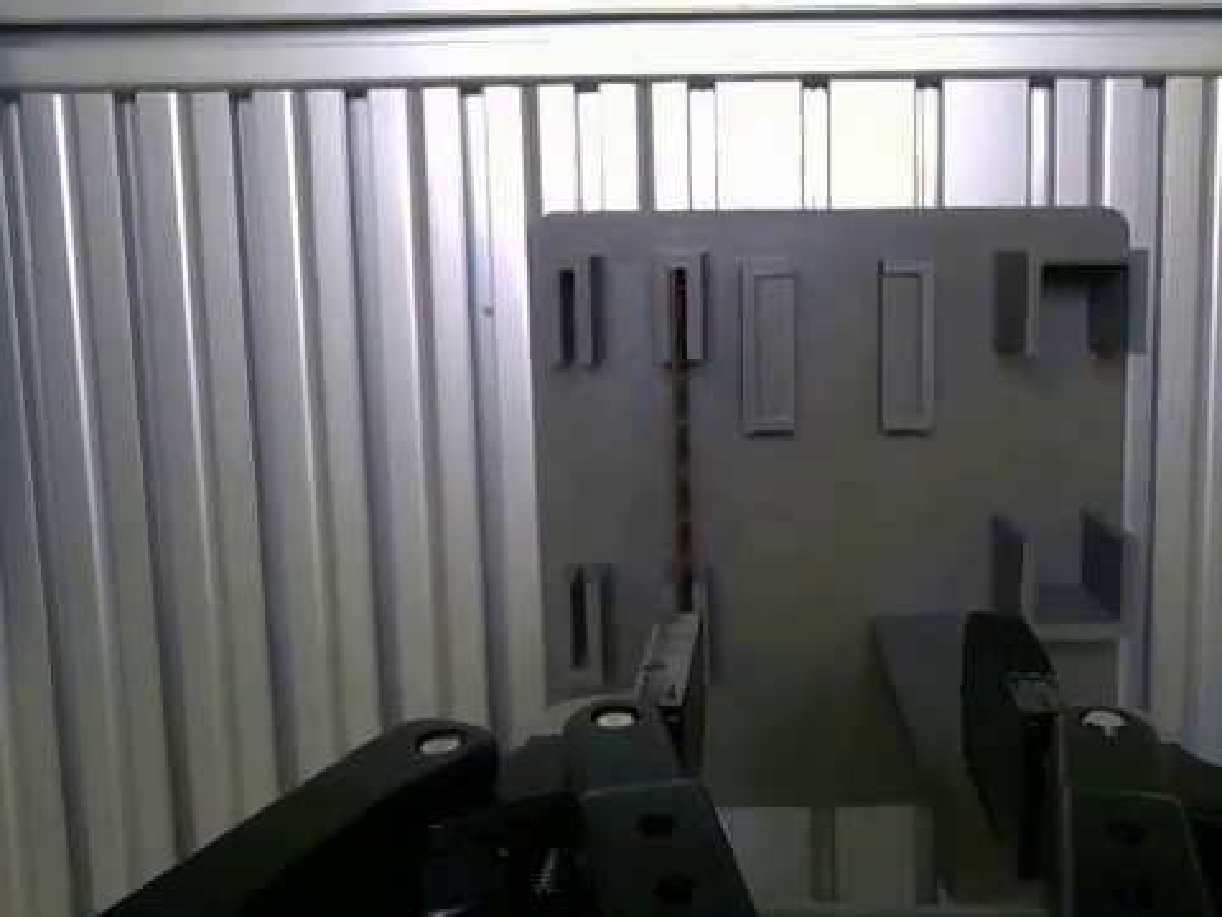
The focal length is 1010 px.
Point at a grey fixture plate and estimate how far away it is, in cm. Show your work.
Location: (910, 403)
Edge pixels: (836, 211), (842, 799)
Span in the image = √((842 - 836)² + (799 - 211)²) = 588 px
Real span ≈ 21.3 cm
Depth = focal length · real span / span in the image = 1010 · 21.3 / 588 = 36.6 cm
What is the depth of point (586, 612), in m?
0.339
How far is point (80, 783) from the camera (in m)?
0.371
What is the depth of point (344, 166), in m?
0.347
